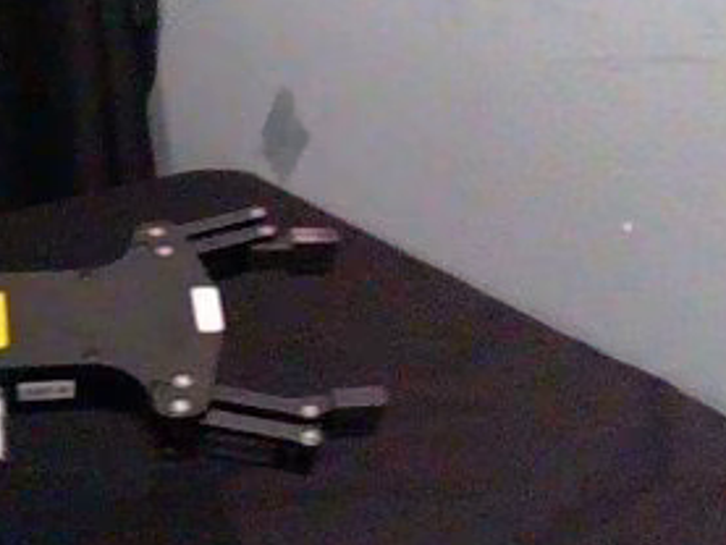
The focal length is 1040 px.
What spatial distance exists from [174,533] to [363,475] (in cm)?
9.4

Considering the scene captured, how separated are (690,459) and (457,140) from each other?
0.834 feet

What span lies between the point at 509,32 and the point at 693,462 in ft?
0.848

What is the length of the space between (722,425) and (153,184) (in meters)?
0.497

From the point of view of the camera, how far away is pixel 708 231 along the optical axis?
1.719 feet

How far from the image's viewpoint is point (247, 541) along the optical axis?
1.448ft

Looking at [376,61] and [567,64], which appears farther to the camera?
[376,61]

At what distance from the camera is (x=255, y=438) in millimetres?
325

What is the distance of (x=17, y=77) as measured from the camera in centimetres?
93.0

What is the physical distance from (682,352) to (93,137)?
0.595 metres

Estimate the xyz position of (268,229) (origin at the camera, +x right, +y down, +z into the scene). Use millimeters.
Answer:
(-36, -16, 387)

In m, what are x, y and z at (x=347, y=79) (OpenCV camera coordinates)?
(-0.012, -0.134, 0.729)

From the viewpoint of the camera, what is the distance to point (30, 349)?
12.72 inches

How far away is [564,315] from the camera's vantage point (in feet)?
2.022

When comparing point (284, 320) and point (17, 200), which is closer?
point (284, 320)

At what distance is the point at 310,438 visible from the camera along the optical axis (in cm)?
32.4

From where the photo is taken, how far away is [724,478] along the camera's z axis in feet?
1.571

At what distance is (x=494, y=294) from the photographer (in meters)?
0.660

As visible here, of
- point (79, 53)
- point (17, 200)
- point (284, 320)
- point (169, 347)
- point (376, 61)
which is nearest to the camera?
point (169, 347)

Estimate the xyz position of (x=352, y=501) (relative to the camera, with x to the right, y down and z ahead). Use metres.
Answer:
(-0.005, 0.105, 0.468)

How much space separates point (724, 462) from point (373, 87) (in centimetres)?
34.7

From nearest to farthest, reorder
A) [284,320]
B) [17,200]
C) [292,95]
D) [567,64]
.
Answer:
[567,64]
[284,320]
[292,95]
[17,200]
